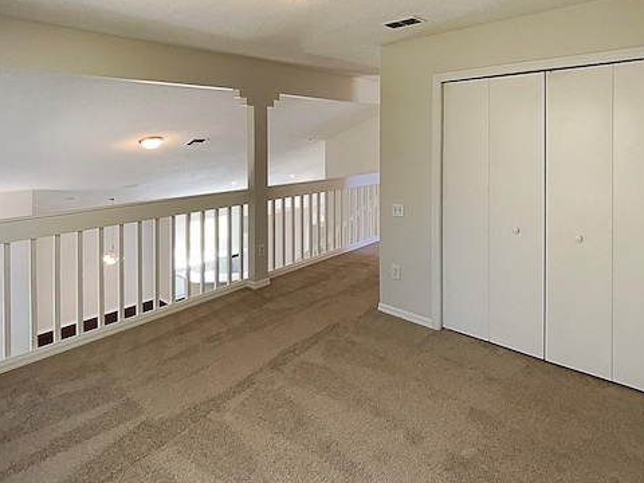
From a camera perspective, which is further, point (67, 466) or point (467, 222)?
point (467, 222)

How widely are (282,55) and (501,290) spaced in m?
2.62

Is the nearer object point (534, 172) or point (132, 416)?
point (132, 416)

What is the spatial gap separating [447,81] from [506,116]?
524 mm

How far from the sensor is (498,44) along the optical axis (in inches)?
136

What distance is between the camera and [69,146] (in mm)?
5123

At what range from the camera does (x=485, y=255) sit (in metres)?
3.70

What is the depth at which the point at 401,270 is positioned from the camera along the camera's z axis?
167 inches

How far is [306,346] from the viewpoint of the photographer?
3648 millimetres

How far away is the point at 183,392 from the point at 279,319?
1.35m

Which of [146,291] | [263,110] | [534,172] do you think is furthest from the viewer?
[146,291]

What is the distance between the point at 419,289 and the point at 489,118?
1.32 m

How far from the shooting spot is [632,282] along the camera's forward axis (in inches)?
117

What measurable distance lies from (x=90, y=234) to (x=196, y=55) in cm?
410

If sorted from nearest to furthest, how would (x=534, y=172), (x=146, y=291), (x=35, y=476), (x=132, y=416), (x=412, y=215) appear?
(x=35, y=476), (x=132, y=416), (x=534, y=172), (x=412, y=215), (x=146, y=291)

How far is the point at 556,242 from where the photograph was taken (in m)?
3.30

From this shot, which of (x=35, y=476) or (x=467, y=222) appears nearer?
(x=35, y=476)

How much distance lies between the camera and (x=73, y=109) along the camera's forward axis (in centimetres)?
439

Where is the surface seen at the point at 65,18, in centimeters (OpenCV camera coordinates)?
(-148, -128, 319)

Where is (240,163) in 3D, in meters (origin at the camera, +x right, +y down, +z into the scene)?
(-1.17, -1.12, 7.91)

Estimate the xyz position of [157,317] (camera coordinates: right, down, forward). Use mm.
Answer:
(-1287, 595, 4270)

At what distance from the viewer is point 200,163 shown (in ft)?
23.6

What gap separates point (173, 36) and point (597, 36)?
8.65ft
